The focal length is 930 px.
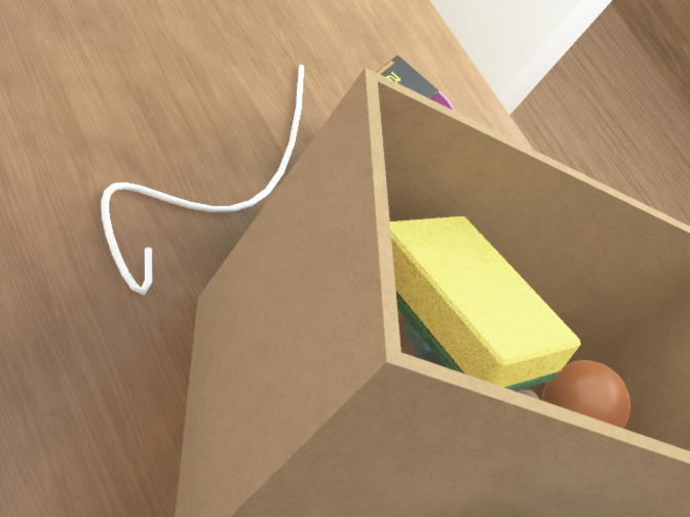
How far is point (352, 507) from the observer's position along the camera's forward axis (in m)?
0.458

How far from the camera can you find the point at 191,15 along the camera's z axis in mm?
852

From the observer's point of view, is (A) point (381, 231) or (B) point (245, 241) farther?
(B) point (245, 241)

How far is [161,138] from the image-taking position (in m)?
0.727

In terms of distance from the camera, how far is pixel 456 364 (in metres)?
0.485

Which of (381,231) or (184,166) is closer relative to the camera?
(381,231)

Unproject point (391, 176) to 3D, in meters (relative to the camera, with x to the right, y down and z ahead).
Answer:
(0.028, -0.049, 0.557)

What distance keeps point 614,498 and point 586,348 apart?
23.8 cm

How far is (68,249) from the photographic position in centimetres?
61.2

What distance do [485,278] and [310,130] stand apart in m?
0.365

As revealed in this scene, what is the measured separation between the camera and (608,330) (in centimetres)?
67.3

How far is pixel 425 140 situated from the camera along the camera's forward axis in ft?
1.762

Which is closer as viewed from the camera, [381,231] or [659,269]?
[381,231]

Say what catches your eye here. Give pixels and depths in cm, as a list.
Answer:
- sponge (475, 305): 49.0 cm

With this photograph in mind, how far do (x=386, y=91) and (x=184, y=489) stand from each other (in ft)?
0.827

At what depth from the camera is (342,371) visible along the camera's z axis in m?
0.404

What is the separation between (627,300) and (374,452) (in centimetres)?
29.9

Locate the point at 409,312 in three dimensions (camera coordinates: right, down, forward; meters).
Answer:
(0.035, 0.029, 0.506)
